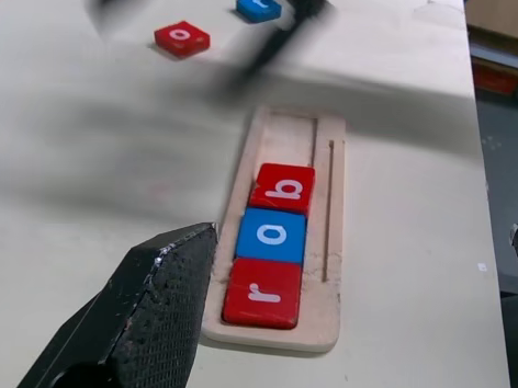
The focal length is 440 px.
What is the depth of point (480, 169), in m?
0.290
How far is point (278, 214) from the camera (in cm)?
22.0
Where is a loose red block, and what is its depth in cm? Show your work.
Location: (182, 40)
Edges: (160, 47), (204, 32)
Span in pixels = √((204 − 160)² + (47 − 32)²) = 46 px
Real span ≈ 3.5 cm
Depth = focal length × real span ÷ span in pixels = 440 × 3.5 ÷ 46 = 33.5 cm
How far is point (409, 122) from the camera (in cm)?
31.3
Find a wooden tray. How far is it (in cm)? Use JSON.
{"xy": [305, 140], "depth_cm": 27.4}
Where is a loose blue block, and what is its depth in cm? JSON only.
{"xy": [258, 9], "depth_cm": 37.3}
